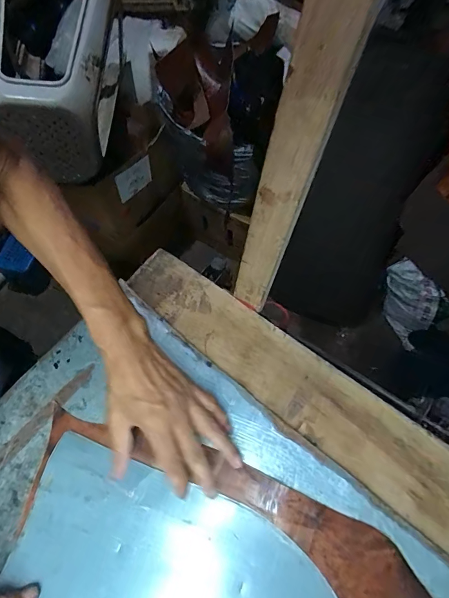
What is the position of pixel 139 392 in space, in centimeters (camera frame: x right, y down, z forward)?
(-8.5, 8.8, 34.7)

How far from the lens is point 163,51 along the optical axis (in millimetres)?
1287

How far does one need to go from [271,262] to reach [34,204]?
24.3 cm

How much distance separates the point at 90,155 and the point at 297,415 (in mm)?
878

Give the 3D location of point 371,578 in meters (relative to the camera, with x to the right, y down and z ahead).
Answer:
(0.126, 0.248, 0.364)

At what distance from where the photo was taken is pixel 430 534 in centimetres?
38.6

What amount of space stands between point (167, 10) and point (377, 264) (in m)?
1.150

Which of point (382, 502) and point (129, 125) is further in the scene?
point (129, 125)

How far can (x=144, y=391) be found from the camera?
347 mm

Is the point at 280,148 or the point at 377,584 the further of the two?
the point at 377,584

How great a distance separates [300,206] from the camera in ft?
1.029

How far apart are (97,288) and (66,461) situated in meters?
0.190

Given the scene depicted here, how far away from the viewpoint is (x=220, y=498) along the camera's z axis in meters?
0.379

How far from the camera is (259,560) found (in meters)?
0.363

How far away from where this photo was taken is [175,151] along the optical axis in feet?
4.095

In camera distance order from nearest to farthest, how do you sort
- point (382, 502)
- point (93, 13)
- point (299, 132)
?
point (299, 132) → point (382, 502) → point (93, 13)

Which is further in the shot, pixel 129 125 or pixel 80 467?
pixel 129 125

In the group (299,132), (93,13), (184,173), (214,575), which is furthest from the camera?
(184,173)

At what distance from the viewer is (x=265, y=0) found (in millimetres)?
1063

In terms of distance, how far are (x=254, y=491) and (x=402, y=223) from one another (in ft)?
3.290

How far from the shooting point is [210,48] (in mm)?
1192

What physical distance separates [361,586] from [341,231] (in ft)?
3.616

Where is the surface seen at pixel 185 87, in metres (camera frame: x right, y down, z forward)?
(-0.140, -0.716, 1.192)
